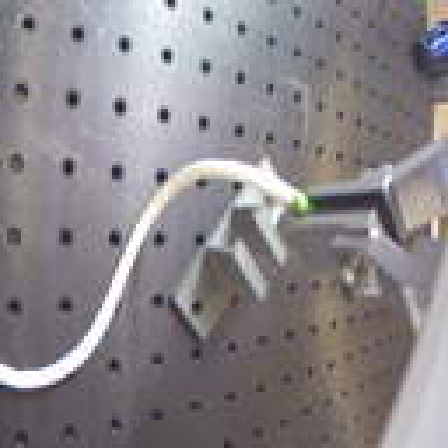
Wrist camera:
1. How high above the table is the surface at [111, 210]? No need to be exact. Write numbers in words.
Zero centimetres
